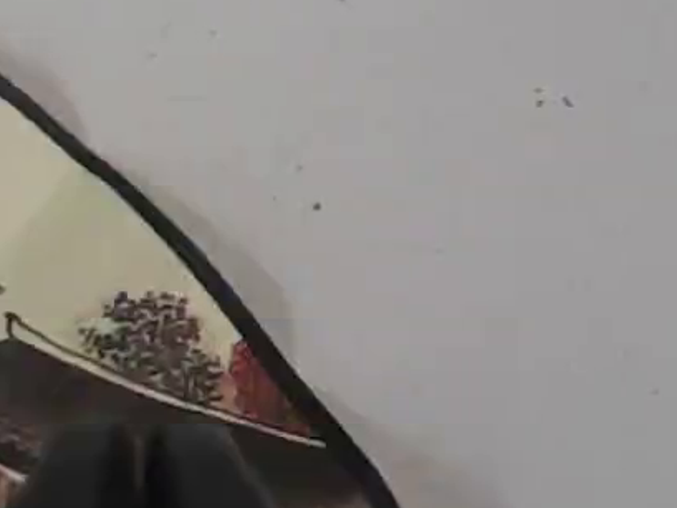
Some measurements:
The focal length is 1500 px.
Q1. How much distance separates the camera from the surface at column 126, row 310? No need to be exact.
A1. roughly 28 cm

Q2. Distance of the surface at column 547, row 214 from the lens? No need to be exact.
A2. roughly 30 cm

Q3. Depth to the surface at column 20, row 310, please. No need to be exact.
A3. roughly 28 cm

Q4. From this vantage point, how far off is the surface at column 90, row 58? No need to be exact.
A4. roughly 29 cm

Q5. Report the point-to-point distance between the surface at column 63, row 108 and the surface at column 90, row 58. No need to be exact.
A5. roughly 1 cm

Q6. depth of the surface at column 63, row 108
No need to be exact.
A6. roughly 29 cm

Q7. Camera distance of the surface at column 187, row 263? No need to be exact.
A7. roughly 28 cm

